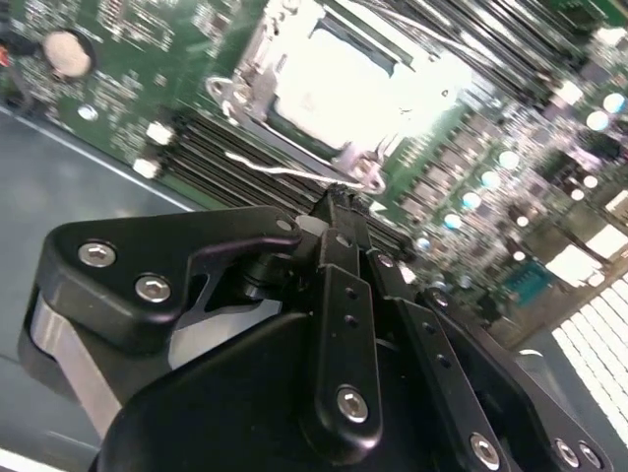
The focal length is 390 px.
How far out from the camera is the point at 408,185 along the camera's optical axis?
0.683 feet

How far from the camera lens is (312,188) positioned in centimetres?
21.0

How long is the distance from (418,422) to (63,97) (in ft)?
0.713

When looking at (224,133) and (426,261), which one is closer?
(224,133)

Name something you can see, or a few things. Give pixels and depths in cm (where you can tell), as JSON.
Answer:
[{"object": "thin wire lever", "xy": [294, 172]}, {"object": "cpu cover", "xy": [257, 74], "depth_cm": 17.9}]

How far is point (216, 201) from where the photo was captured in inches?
8.57

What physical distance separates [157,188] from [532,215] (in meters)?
0.204

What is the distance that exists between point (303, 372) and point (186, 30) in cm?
16.9

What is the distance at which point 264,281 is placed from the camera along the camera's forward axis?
10.8cm

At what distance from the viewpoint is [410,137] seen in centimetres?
19.5

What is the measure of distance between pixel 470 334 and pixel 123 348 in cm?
8.5

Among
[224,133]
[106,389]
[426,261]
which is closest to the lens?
[106,389]

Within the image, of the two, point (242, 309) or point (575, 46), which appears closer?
point (242, 309)

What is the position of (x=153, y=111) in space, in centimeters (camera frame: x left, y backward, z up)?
(8.1, -19.6, 6.3)

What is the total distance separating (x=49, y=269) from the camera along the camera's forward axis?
66 mm

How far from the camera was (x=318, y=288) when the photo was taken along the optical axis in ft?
0.308

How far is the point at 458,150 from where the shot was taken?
195 millimetres

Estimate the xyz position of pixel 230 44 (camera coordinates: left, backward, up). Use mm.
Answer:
(38, -179, 88)
